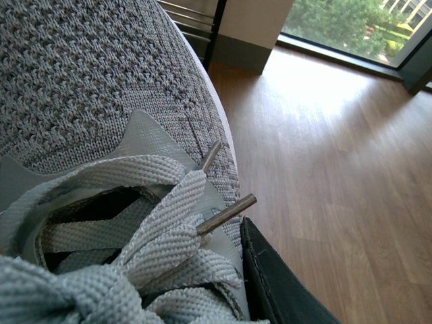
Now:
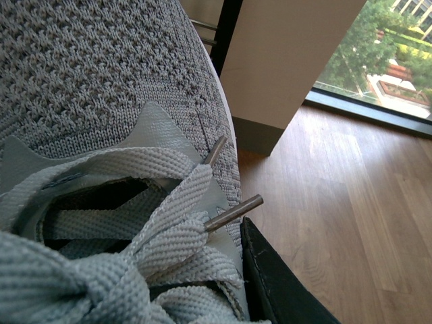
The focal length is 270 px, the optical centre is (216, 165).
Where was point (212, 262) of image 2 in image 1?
moved
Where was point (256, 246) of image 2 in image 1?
on the gripper
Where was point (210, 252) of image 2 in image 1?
moved
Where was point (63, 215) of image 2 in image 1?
moved
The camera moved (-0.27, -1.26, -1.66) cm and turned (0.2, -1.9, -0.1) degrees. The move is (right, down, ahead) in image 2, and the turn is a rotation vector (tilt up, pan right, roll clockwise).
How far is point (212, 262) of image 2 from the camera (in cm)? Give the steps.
In image 1: it moved, so can't triangulate
Depth by eye ≈ 7.0 cm
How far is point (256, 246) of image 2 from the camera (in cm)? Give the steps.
In image 1: it moves with the camera, so can't triangulate
Depth by eye ≈ 8.0 cm
